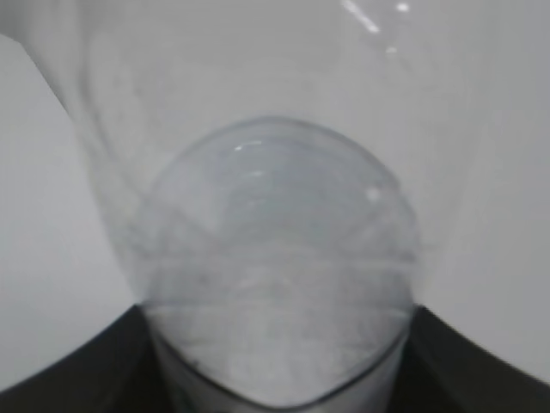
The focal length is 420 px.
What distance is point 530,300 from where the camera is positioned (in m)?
0.241

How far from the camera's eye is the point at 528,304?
0.242m

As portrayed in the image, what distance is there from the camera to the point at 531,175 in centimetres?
24.9

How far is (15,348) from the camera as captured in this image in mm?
324

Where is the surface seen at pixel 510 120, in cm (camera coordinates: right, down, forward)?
(14.2, -4.2, 25.9)

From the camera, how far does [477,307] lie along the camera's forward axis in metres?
0.258

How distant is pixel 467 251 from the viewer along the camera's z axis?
0.263 meters

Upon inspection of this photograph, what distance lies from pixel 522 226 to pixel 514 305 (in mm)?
45

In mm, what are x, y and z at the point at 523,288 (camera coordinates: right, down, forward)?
(141, 56, 243)

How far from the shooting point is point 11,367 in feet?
1.035

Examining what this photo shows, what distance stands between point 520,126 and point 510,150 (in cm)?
1.5

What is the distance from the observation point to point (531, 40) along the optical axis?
0.256 m

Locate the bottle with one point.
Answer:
(275, 259)
